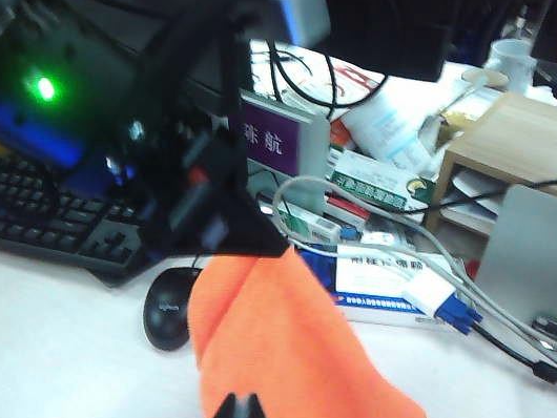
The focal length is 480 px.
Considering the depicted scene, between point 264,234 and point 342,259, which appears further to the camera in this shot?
point 342,259

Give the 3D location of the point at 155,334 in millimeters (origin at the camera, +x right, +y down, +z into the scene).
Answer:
(-125, 127, 484)

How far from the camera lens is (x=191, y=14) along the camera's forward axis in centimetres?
18.3

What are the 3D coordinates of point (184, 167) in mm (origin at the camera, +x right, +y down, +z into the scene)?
(-38, -17, 193)

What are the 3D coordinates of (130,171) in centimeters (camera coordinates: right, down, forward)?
(-5.7, -1.4, 18.6)

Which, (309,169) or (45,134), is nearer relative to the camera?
(45,134)

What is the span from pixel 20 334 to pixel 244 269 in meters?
0.349

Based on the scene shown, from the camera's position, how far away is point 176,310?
48.8cm

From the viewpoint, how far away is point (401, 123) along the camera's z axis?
0.639 metres

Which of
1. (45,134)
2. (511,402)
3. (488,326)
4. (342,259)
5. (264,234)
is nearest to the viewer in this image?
(45,134)

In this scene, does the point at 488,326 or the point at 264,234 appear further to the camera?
the point at 488,326

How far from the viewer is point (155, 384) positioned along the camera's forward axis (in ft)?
1.508

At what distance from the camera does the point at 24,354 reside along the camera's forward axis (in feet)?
1.592

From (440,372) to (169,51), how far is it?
1.370ft

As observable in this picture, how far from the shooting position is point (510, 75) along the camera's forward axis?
0.871 m

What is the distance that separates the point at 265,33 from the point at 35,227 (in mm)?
481

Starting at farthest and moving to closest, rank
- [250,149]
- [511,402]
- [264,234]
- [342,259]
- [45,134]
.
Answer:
[250,149] → [342,259] → [511,402] → [264,234] → [45,134]

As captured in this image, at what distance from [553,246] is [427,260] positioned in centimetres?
13.1

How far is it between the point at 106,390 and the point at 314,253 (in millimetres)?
265

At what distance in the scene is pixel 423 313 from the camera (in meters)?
0.503

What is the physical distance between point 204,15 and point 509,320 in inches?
17.29

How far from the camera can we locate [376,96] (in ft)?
2.060

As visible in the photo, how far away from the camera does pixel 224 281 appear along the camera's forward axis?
11.18 inches
